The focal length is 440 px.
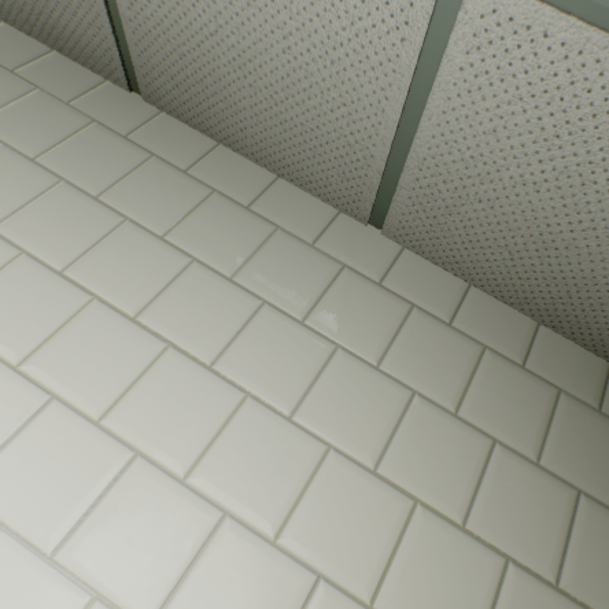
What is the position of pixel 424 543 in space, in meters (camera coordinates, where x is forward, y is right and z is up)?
(1.00, 0.29, -0.57)

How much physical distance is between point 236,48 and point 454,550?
142 cm

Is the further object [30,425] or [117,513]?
[30,425]

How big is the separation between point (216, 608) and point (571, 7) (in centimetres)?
135

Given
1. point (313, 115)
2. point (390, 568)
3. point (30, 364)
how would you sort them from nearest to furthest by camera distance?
point (390, 568)
point (30, 364)
point (313, 115)

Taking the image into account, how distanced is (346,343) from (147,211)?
2.43ft

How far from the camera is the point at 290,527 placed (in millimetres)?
1008

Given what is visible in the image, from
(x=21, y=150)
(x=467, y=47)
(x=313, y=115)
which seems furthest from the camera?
(x=21, y=150)

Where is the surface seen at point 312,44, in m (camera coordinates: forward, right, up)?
(1.10, 0.03, 0.65)

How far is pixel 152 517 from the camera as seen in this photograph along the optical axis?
1007mm

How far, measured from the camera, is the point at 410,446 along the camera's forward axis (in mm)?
1113

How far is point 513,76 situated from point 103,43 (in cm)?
136

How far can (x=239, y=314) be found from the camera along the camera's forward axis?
1.27 m

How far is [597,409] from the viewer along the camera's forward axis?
1.20 metres

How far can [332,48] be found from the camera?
1.08 meters

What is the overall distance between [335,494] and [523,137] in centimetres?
94

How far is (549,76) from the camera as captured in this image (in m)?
0.83

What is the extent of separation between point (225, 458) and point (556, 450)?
878 millimetres

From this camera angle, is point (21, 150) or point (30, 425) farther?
point (21, 150)

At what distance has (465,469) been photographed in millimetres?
1091

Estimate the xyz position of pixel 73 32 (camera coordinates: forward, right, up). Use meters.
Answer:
(1.62, -0.78, 0.93)

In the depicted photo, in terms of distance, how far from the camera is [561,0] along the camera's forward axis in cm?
75

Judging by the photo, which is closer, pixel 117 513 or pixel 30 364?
pixel 117 513
